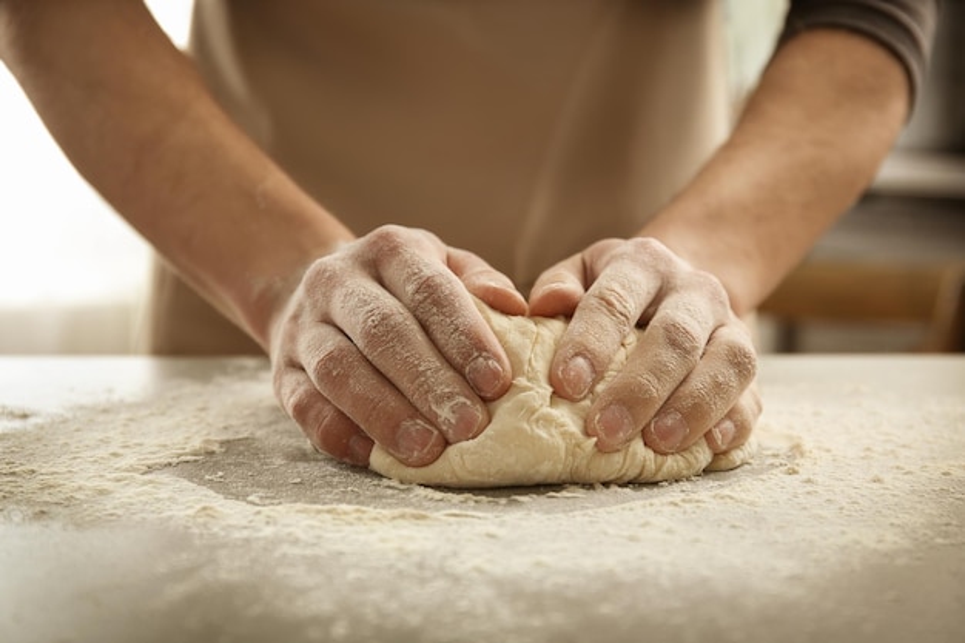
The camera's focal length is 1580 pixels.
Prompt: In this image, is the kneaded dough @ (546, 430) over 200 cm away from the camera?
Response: no

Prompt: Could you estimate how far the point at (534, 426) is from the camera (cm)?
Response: Roughly 78.0 cm.

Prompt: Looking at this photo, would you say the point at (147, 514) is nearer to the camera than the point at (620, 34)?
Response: yes

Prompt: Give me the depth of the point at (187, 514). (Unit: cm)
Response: Estimated at 72.4 cm.

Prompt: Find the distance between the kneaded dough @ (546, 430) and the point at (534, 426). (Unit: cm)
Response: Approximately 0.7 cm.

